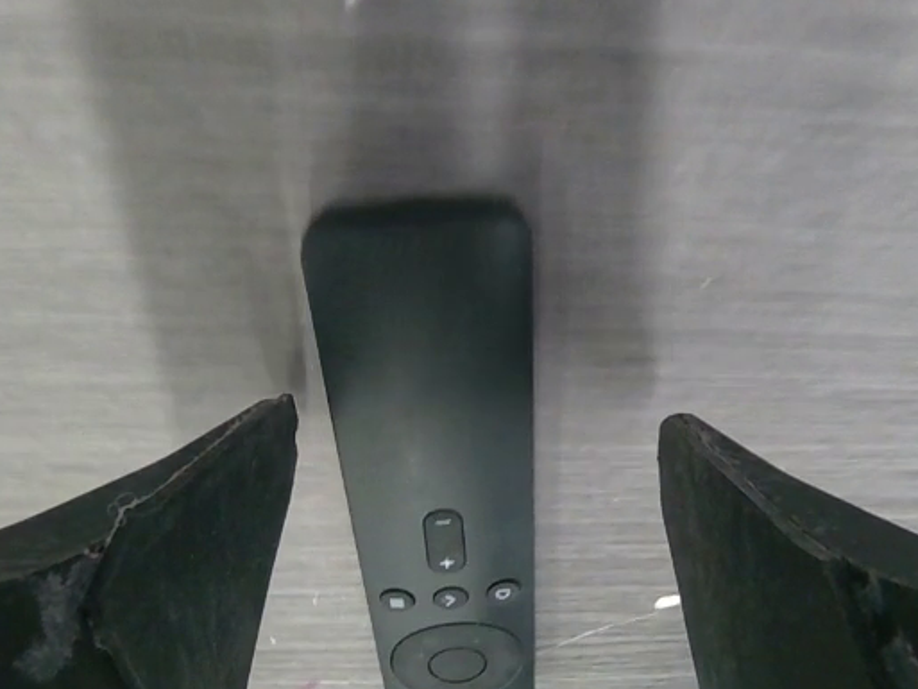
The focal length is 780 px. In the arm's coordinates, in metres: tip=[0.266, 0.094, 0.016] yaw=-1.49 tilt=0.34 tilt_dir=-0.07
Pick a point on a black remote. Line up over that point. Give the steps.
Black remote: at (419, 265)
Where the gripper would land: (473, 422)
Gap right in the image ≈ -0.009 m
Gap up in the image ≈ 0.033 m
Image right, in the arm's axes = (cos(yaw), sin(yaw)) = (cos(-1.49), sin(-1.49)) = (0.081, -0.997)
Image up, in the arm's axes = (-sin(yaw), cos(yaw)) = (0.997, 0.081)
Move = gap right * image right + gap up * image up = -0.009 * (0.081, -0.997) + 0.033 * (0.997, 0.081) = (0.032, 0.012) m
New position = tip + move = (0.266, 0.094) + (0.032, 0.012) = (0.298, 0.106) m
Length of the move = sqrt(0.032^2 + 0.012^2) = 0.034 m
Already lined up (within 0.02 m)? 0.034 >= 0.02, so no
